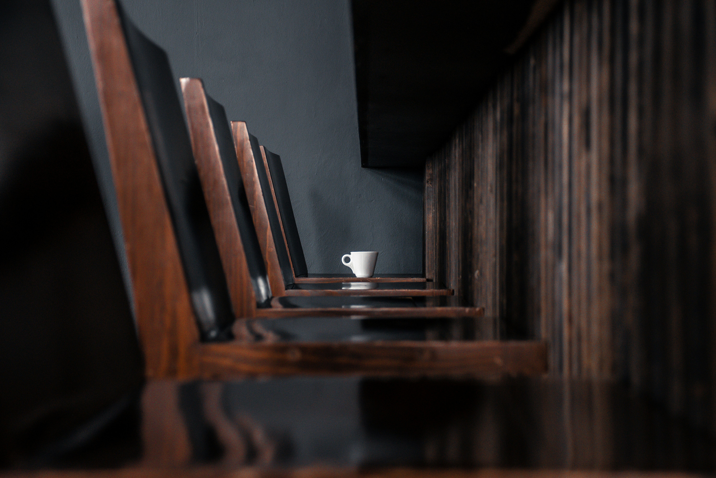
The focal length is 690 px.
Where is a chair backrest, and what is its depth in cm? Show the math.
Pixel: (226, 198)
Opposite edges: (194, 78), (252, 314)
Span in the image = sqrt((252 - 194)^2 + (314 - 78)^2) = 243 px
Actual span ≈ 40.4 cm
Distance from the camera = focal length * actual span / span in the image = 690 * 40.4 / 243 = 114.7 cm
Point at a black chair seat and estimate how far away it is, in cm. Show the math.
Pixel: (364, 286)
Opposite edges: (286, 287), (438, 287)
Span in the image = 438 - 286 = 152 px
Actual span ≈ 34.7 cm
Distance from the camera = focal length * actual span / span in the image = 690 * 34.7 / 152 = 157.5 cm
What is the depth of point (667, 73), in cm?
61.6
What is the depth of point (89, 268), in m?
0.707
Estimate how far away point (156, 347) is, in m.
0.823
